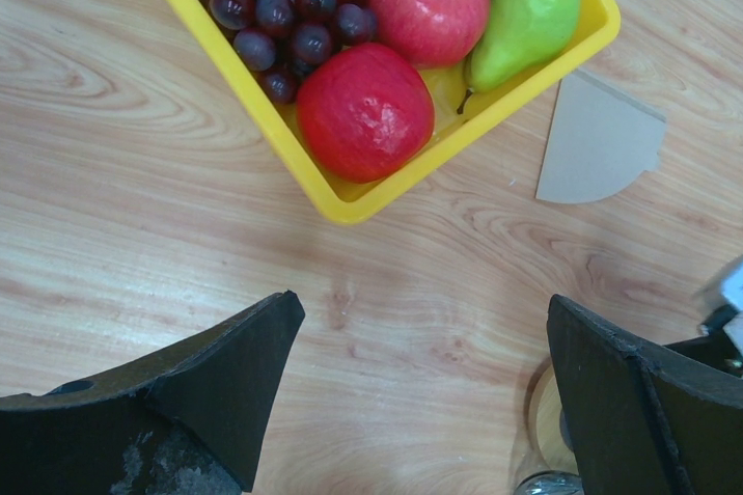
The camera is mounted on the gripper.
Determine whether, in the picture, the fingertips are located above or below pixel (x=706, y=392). Above.
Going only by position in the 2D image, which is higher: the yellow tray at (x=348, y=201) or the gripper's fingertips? The yellow tray at (x=348, y=201).
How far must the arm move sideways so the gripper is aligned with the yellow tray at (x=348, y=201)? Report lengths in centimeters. 4.1 cm left.
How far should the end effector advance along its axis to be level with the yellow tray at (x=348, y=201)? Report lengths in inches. 4.0 in.
